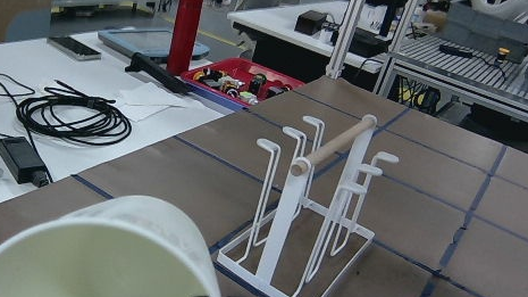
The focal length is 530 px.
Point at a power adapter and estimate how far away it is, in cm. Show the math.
Pixel: (24, 164)
Edge pixels: (10, 171), (37, 153)
Size in the image = sqrt((37 - 10)**2 + (171 - 153)**2) = 32 px
Real size ~ 5.2 cm
Depth = focal length * real size / size in the image = 530 * 5.2 / 32 = 86.1 cm
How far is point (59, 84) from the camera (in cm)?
120.9
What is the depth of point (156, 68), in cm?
137.8
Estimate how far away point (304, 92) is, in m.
1.313
